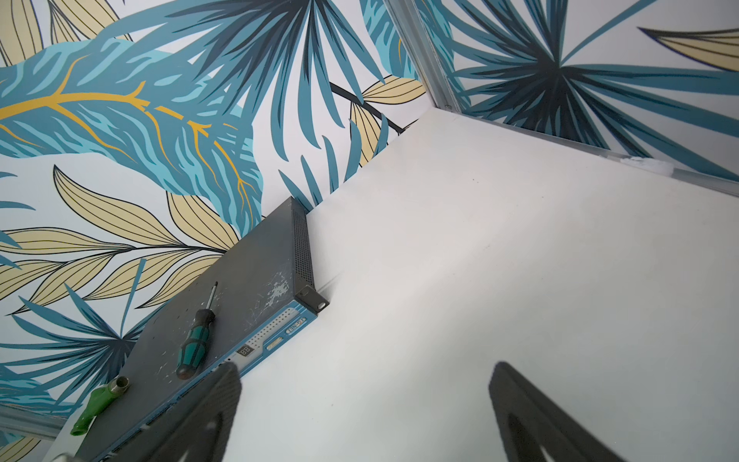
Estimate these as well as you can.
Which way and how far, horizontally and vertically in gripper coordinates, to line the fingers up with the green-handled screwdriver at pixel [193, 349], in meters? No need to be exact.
Move 0.22 meters left and 0.19 meters down.
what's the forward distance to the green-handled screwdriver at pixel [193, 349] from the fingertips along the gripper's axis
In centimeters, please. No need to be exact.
Something like 17 centimeters.
